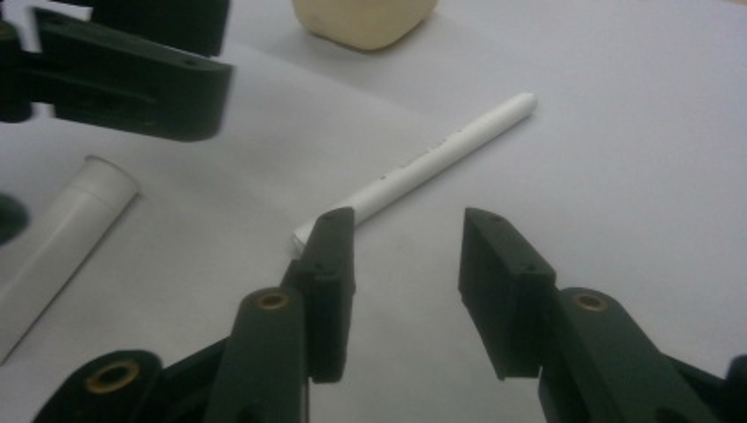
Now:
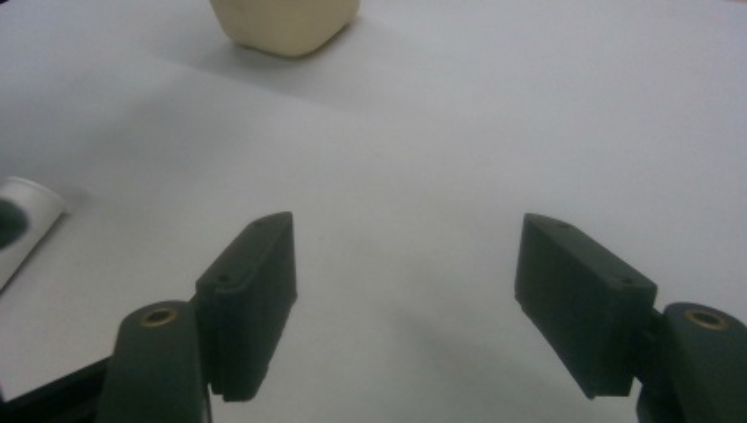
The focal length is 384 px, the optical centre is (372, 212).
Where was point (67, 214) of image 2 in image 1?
[141, 195]
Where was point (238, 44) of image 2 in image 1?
[310, 32]
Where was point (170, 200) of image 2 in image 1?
[240, 190]
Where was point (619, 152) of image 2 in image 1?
[724, 186]
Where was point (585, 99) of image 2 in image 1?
[685, 122]
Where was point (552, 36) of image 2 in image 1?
[646, 48]
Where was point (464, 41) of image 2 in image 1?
[548, 47]
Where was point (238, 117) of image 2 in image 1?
[310, 109]
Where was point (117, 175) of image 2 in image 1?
[188, 159]
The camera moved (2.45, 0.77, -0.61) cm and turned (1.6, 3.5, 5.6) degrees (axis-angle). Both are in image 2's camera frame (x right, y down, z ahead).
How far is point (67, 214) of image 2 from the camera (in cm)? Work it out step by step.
Match in image 1: (141, 195)
Lens distortion: small
Corrected for the turn = (141, 195) rotated by (-1.6, -3.5, -5.6) degrees = (108, 230)
Parallax in x = 108 - 67 = 41 px
Pixels from centre = 108 - 372 = -264 px
Depth = (focal length * move right - pixels from centre * move ahead) / parallax = (384 * 2.45 - (-264) * (-0.61)) / 41 = (940.8 - 161.04) / 41 = 779.76 / 41 = 19.0 cm
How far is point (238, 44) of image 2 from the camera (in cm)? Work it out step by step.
Match in image 1: (310, 32)
Lens distortion: small
Corrected for the turn = (310, 32) rotated by (-1.6, -3.5, -5.6) degrees = (270, 51)
Parallax in x = 270 - 238 = 32 px
Pixels from centre = 270 - 372 = -102 px
Depth = (focal length * move right - pixels from centre * move ahead) / parallax = (384 * 2.45 - (-102) * (-0.61)) / 32 = (940.8 - 62.22) / 32 = 878.58 / 32 = 27.5 cm
